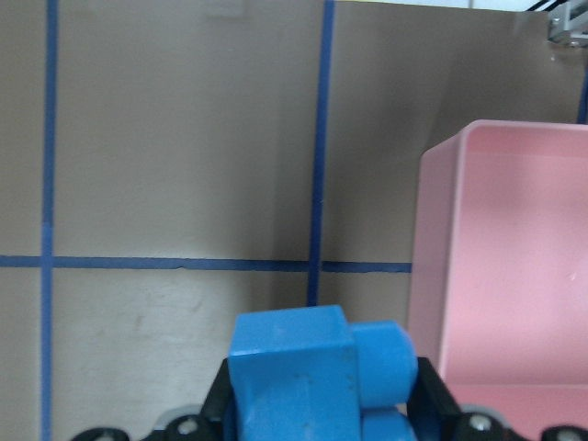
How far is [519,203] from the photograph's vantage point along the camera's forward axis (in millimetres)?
400

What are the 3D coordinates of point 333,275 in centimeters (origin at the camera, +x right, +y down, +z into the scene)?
(3.5, 4.9, 39.7)

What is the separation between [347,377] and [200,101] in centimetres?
31.4

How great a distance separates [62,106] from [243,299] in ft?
0.768

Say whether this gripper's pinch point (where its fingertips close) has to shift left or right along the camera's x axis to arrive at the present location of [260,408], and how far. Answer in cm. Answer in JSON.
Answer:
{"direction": "left", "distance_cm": 2.3}

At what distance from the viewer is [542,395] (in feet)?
1.306

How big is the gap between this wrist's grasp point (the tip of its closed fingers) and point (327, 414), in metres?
0.037

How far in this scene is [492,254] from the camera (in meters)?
0.401

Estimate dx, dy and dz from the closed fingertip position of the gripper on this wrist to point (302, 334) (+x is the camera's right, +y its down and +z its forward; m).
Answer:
(-0.011, -0.024, -0.032)

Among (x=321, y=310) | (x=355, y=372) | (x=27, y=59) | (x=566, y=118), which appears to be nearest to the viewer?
(x=355, y=372)

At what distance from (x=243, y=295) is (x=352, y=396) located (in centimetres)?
27.8

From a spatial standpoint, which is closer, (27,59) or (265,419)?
(265,419)

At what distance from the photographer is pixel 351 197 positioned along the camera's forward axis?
0.393 metres

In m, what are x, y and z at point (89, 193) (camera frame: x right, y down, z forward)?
(-0.184, -0.026, 0.378)

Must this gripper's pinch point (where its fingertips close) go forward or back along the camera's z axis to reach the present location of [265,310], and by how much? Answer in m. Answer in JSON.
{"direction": "forward", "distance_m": 0.235}

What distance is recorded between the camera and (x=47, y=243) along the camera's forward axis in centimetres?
37.9

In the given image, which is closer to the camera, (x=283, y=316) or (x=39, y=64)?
(x=283, y=316)

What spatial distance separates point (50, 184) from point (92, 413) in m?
0.213

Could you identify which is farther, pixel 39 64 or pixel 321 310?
pixel 39 64

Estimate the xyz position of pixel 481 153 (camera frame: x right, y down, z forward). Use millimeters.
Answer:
(172, -63, 394)

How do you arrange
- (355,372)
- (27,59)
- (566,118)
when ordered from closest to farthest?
(355,372) < (27,59) < (566,118)

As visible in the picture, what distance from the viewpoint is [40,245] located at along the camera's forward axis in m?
0.378

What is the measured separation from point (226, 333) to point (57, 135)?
0.232 m

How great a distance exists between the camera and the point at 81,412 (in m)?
0.391

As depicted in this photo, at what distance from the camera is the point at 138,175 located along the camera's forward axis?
0.380m

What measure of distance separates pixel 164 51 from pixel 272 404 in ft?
1.117

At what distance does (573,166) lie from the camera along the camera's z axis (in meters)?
0.400
